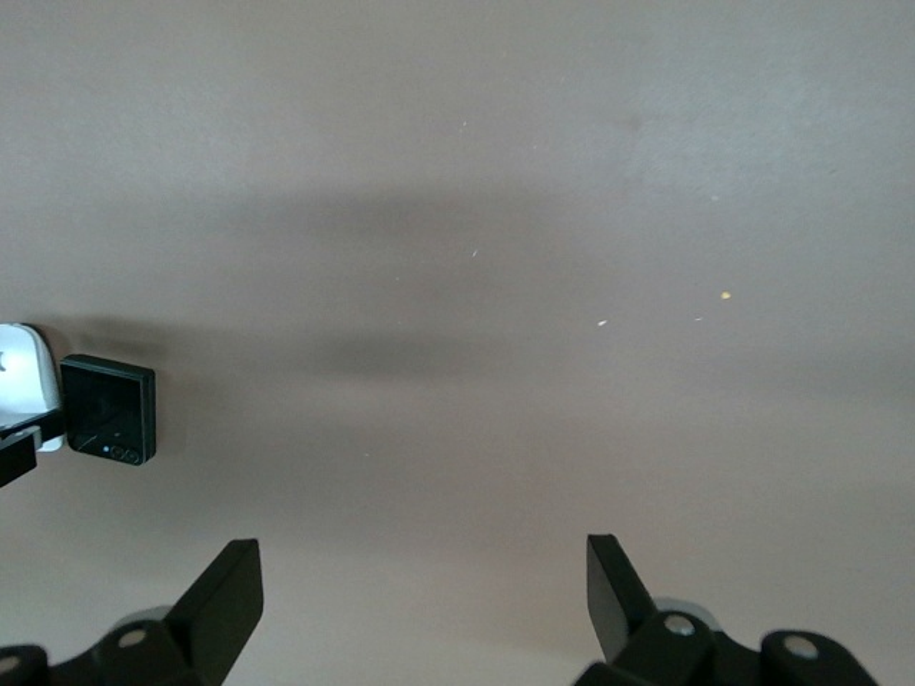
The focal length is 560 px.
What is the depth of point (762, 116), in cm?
33.0
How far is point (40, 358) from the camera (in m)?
0.439
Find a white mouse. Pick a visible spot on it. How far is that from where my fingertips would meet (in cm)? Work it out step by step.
Where the fingertips would meet: at (424, 546), depth: about 16.4 cm
White mouse: at (30, 392), depth: about 44.1 cm
Ahead = object depth - fingertip depth = 44.1 - 16.4 = 27.7 cm
Right of the fingertips: about -33.6 cm
Down from the fingertips: about -2.2 cm
Straight-line distance = sqrt(ahead^2 + right^2 + down^2) = sqrt(27.7^2 + (-33.6)^2 + (-2.2)^2) = 43.6 cm
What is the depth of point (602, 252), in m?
0.367
